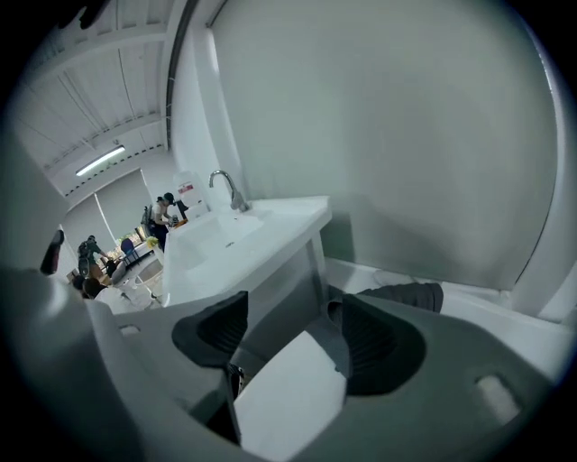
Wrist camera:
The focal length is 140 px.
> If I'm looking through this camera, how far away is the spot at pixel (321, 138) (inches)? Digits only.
19.1
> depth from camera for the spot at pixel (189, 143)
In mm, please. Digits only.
1265
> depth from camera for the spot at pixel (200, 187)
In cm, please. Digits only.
162.2
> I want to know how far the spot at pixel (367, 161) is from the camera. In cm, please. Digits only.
41.4
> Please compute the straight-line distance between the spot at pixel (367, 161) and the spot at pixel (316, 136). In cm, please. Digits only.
22.6
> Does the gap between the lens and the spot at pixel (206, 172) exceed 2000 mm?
no
